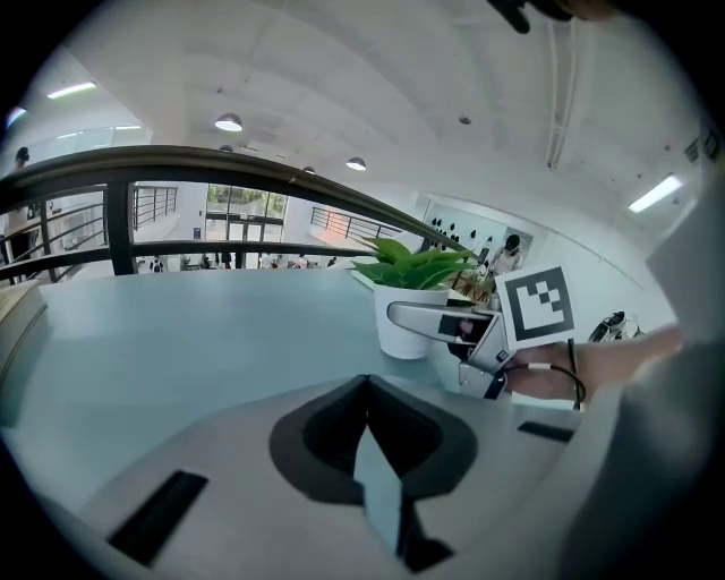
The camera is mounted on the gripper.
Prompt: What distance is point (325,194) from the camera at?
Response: ~18.8 inches.

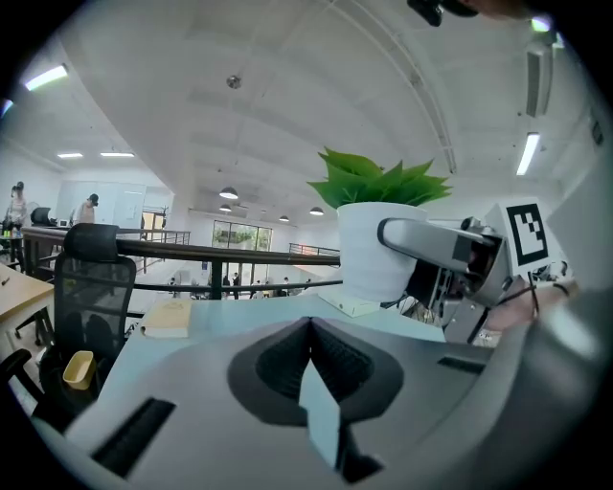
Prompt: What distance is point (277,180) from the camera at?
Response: ~203.8 inches.

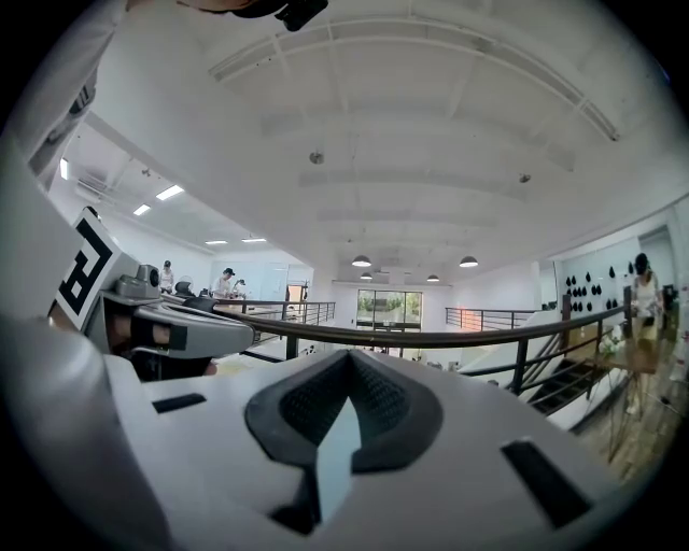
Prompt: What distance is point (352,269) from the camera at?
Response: ~288.1 inches.

